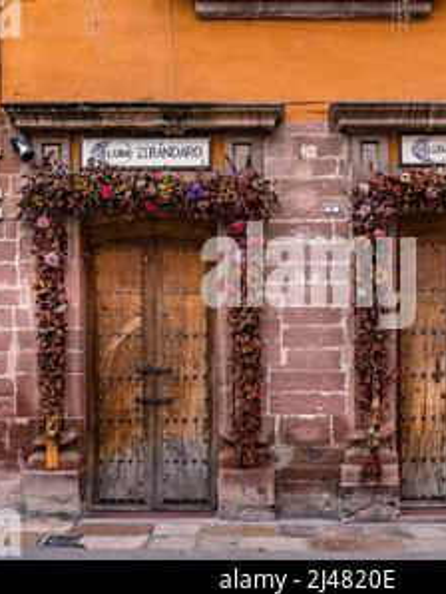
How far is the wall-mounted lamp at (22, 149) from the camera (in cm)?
671.1
